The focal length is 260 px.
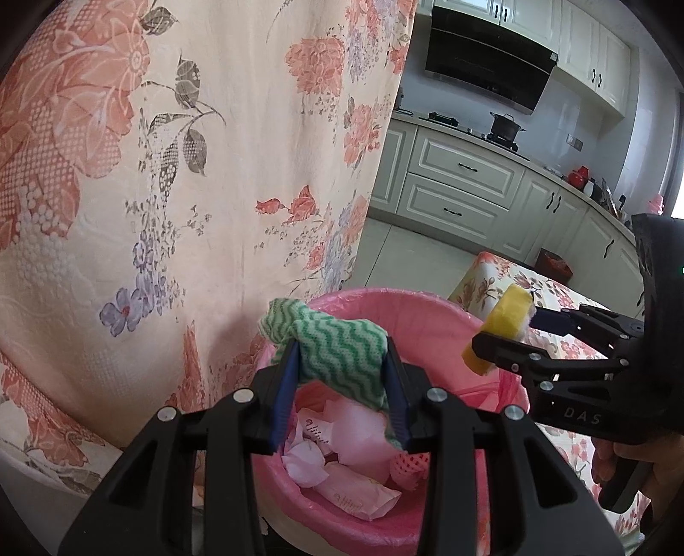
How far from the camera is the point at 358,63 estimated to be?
0.906 ft

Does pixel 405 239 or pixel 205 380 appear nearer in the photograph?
pixel 205 380

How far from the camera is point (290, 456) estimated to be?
0.23 m

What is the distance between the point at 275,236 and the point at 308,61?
0.18m

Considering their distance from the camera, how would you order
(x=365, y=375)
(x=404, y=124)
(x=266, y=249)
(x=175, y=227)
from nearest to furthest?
(x=365, y=375) < (x=175, y=227) < (x=266, y=249) < (x=404, y=124)

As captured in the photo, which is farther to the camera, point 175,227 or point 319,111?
point 319,111

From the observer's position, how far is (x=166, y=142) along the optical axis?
0.333 feet

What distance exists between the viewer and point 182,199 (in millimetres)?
134

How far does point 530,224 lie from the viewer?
4.640 ft

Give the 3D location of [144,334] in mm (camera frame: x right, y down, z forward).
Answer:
(-86, 23, 92)

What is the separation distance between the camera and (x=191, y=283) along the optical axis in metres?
0.17

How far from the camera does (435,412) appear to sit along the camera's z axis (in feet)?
0.22

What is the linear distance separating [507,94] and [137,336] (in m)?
2.26

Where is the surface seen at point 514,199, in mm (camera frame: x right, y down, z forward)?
(1129, -532, 1379)

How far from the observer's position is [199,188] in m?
0.14

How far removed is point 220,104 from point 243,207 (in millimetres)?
90

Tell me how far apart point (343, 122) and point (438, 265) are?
4.577 feet

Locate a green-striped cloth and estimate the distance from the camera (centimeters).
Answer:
[338,351], 10.8 centimeters
